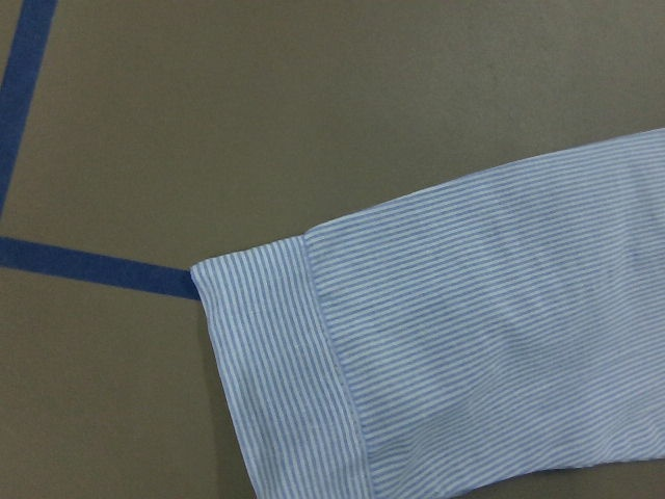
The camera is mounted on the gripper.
The distance between the lens and pixel (59, 140) is 16.4 cm.
Straight-line distance, the cuff at (281, 353) to pixel (220, 231): 5.0 cm.
In this image, the depth of the cuff at (281, 353) is roughly 17.6 cm.
The depth of pixel (11, 264) is 15.8 cm.
Pixel (487, 378) sits 20.2 cm from the camera.
Between pixel (52, 141) and pixel (132, 29), the distance is 5.0 cm.
Seen from the camera, of pixel (52, 141) and pixel (315, 138) the further one is pixel (315, 138).
